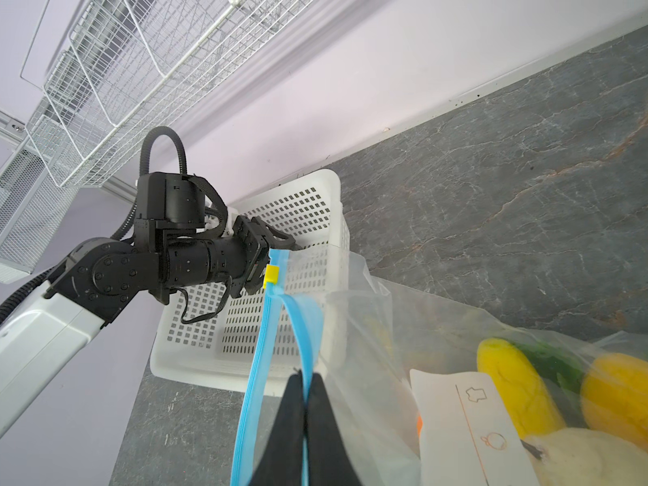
(1) More than 7 in between the camera and the spot at pixel 88,268?
Solution: yes
(2) Distance, the spot at pixel 548,183 to the spot at pixel 222,344? (Unit: inches) Just the number.
Solution: 21.0
(3) Is the spot at pixel 496,35 or is the spot at pixel 548,183 the farther one from the camera?
Solution: spot at pixel 496,35
(4) Work out how far the spot at pixel 587,97 is from the camera's viewpoint. (Unit: inches) Just the number.
Solution: 13.2
(5) Give the depth of the spot at pixel 560,28 relative to the camera. (Unit: inches) Just the number.
Solution: 14.6
(6) Which has the larger distance to the camera, the spot at pixel 222,344 or the spot at pixel 560,222?
Solution: spot at pixel 222,344
